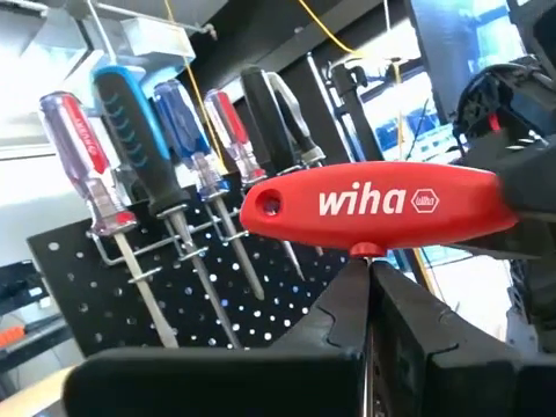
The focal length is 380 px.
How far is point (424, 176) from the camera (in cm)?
9.9
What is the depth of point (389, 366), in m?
0.079
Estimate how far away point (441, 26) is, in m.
0.934
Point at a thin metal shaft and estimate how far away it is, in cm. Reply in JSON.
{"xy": [163, 329], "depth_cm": 29.6}
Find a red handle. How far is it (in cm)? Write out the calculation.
Location: (367, 207)
Edges: (242, 209), (509, 209)
Size in the image = 509 - 242 = 267 px
Physical size ≈ 7.2 cm
Depth = focal length · physical size / size in the image = 380 · 7.2 / 267 = 10.2 cm
